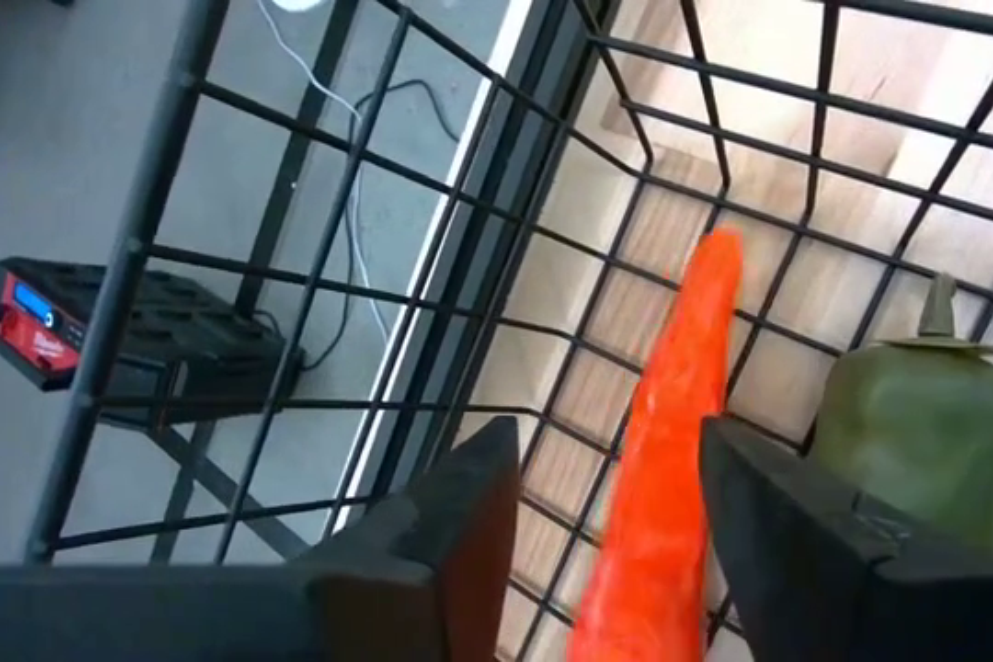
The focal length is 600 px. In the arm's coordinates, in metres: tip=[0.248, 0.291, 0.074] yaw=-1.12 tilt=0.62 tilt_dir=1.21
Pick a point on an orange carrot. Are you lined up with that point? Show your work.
Orange carrot: at (672, 442)
Going straight down, the gripper lands at: (675, 425)
Error right in the picture ≈ -0.001 m
Error up in the picture ≈ -0.004 m
Picture right, in the arm's axes = (cos(yaw), sin(yaw)) = (cos(-1.12), sin(-1.12)) = (0.436, -0.900)
Picture up, in the arm's axes = (-sin(yaw), cos(yaw)) = (0.900, 0.436)
Move = error right * picture right + error up * picture up = -0.001 * (0.436, -0.900) + (-0.004) * (0.900, 0.436) = (-0.004, -0.001) m
Goal = tip + move = (0.248, 0.291) + (-0.004, -0.001) = (0.244, 0.290) m
Length of the move = sqrt((-0.004)^2 + (-0.001)^2) = 0.004 m
Lined up (within 0.02 m)? 0.004 < 0.02, so yes
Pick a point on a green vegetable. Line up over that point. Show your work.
Green vegetable: at (920, 433)
Going straight down, the gripper lands at: (675, 425)
Error right in the picture ≈ 0.053 m
Error up in the picture ≈ 0.000 m
Picture right, in the arm's axes = (cos(yaw), sin(yaw)) = (cos(-1.12), sin(-1.12)) = (0.436, -0.900)
Picture up, in the arm's axes = (-sin(yaw), cos(yaw)) = (0.900, 0.436)
Move = error right * picture right + error up * picture up = 0.053 * (0.436, -0.900) + 0.000 * (0.900, 0.436) = (0.023, -0.048) m
Goal = tip + move = (0.248, 0.291) + (0.023, -0.048) = (0.271, 0.243) m
Length of the move = sqrt(0.023^2 + (-0.048)^2) = 0.053 m
Already lined up (within 0.02 m)? 0.053 >= 0.02, so no
